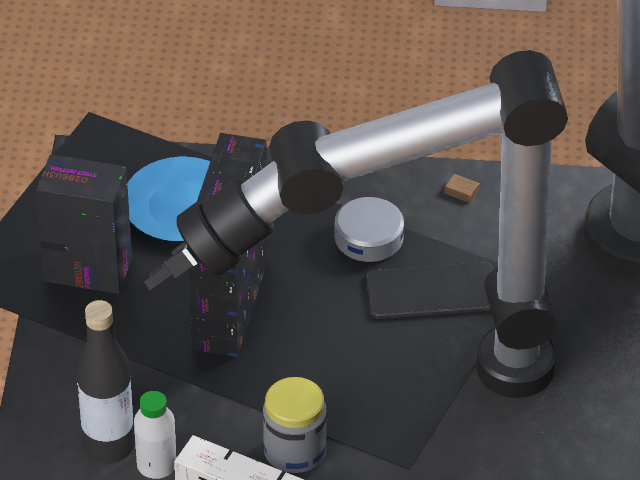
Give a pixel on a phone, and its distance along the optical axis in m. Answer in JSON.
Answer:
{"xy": [428, 290], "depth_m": 3.636}

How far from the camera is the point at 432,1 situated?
5.194 metres

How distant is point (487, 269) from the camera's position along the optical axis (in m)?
3.660

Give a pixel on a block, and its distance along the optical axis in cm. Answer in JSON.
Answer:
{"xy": [461, 188], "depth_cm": 374.9}

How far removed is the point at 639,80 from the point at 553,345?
0.336 metres

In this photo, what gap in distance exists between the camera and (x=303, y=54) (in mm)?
5101

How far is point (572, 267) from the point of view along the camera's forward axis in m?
3.676

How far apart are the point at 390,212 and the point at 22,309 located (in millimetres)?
466

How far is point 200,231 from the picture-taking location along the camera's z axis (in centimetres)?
328.8

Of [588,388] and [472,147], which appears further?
[472,147]

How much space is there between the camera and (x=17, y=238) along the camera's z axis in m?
3.705

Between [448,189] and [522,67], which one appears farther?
[448,189]

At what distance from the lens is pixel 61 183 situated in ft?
11.628

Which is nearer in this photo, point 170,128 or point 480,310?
point 480,310

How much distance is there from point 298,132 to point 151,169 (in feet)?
1.685

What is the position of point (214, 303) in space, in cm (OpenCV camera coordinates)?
(-12.4, 7.4, 351.0)

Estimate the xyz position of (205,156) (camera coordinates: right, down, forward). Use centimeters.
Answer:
(-14.5, -10.6, 380.4)

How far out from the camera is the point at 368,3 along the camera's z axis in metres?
5.190

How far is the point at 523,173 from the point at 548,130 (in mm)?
79
